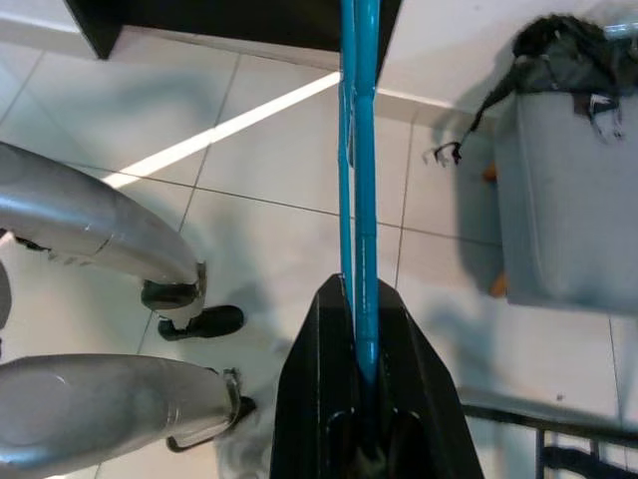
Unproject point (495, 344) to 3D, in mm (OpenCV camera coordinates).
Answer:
(400, 253, 902)

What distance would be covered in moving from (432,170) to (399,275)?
1.008 ft

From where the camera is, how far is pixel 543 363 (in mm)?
886

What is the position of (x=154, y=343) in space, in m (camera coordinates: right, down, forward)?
(-0.349, 0.237, 0.855)

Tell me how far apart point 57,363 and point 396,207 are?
830 mm

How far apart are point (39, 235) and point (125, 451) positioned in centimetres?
21.9

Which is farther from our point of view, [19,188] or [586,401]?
[586,401]

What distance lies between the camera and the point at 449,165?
106.8 centimetres

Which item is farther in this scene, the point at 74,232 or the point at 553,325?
the point at 553,325

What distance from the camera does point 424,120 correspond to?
1.099m

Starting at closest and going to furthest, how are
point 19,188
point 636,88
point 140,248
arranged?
point 19,188 → point 140,248 → point 636,88

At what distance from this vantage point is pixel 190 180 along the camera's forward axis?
3.321 feet

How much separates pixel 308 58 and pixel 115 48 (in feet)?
1.786

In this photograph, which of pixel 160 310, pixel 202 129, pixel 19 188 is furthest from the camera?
pixel 202 129

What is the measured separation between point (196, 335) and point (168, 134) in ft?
1.754

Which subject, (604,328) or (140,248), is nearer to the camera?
(140,248)

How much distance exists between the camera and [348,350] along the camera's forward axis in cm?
7.2

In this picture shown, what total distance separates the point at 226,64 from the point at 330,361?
1.229 m

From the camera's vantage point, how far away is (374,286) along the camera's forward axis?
0.066m

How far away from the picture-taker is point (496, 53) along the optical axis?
909mm

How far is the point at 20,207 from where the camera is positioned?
369mm

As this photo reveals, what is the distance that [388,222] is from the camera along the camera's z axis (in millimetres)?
1002

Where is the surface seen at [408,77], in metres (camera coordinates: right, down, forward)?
(0.225, -0.386, 1.006)
